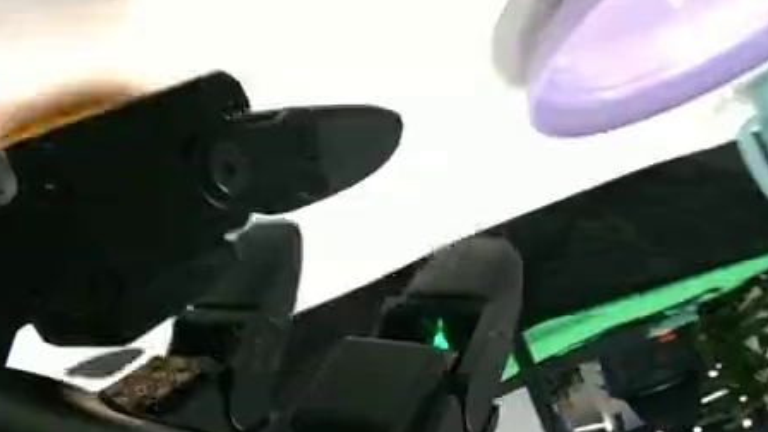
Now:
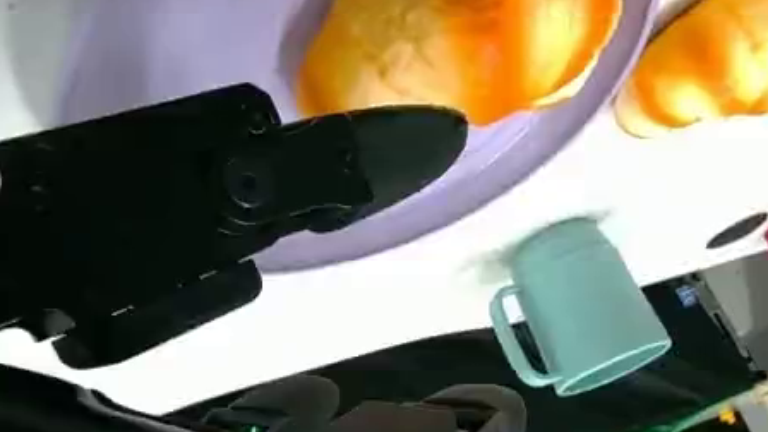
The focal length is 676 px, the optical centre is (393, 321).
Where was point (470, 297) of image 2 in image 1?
[699, 125]
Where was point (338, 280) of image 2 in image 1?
hidden
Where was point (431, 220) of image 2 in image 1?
[730, 71]
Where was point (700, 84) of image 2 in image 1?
out of view
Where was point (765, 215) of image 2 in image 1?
out of view
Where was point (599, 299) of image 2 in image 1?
out of view
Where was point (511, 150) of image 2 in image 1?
out of view
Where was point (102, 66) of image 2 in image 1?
out of view
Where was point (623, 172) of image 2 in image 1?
out of view
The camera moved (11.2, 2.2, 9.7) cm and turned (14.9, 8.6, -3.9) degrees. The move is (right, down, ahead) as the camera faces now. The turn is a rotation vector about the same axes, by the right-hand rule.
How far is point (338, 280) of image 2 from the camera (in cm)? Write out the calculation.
Same point in image 1: hidden, so can't triangulate
Estimated depth ≈ 39.2 cm
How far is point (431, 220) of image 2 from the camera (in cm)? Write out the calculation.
Same point in image 1: (730, 71)
Lens distortion: small
Corrected for the turn = (730, 71) rotated by (-14.9, -8.6, 3.9) degrees = (606, 283)
Disparity in x = 606 - 431 = 175 px
Pixels from centre = 606 - 393 = 213 px
Depth = (focal length * move right - pixels from centre * move ahead) / disparity = (676 * 11.2 - 213 * 9.7) / 175 = (7571.2 - 2066.1) / 175 = 5505.1 / 175 = 31.5 cm
